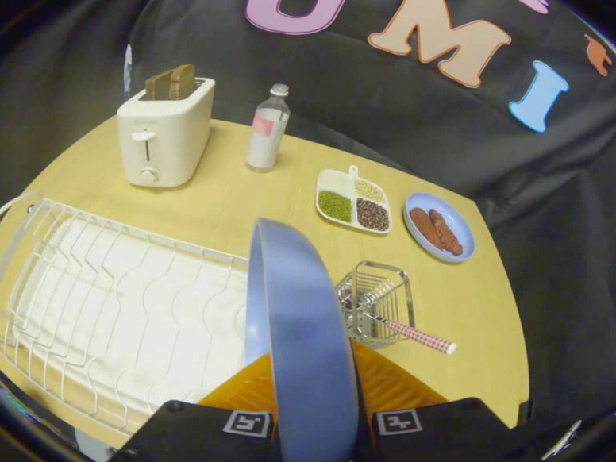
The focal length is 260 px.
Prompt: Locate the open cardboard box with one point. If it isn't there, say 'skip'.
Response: skip

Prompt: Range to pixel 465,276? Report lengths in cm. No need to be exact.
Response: 47

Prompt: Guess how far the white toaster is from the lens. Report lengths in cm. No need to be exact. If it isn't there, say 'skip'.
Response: 32

